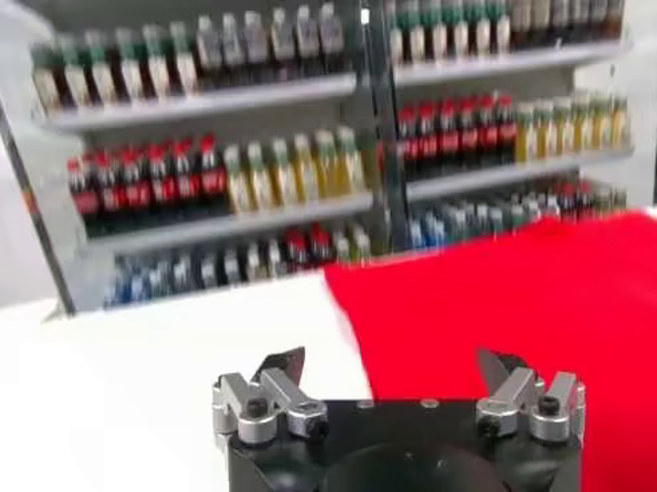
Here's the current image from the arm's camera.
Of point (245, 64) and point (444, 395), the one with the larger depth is point (245, 64).
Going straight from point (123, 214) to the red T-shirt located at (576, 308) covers 126 centimetres.
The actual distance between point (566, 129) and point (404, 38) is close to 64 centimetres.
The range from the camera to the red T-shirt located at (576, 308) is 41 centimetres.
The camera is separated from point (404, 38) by 135 centimetres.
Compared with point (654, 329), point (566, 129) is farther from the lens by 111 centimetres.
